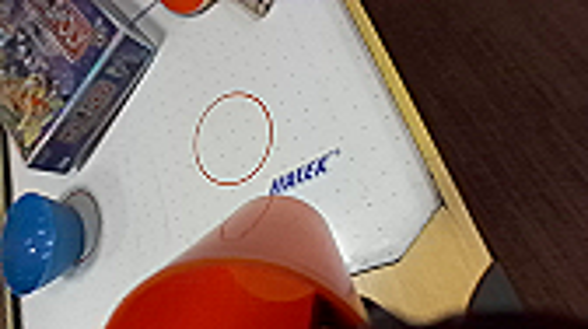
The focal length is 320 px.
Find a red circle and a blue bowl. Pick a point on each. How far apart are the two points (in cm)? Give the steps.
Red circle: at (236, 92), depth ≈ 41.7 cm
Blue bowl: at (43, 229), depth ≈ 54.9 cm
Offset across the image ≈ 41.4 cm
Depth offset = 54.9 - 41.7 = 13.2 cm
Total distance = √(offset across the image² + depth offset²) = √(41.4² + 13.2²) = 43.5 cm
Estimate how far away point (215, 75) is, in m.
0.438
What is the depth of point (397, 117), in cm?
31.5
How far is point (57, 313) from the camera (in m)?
0.519
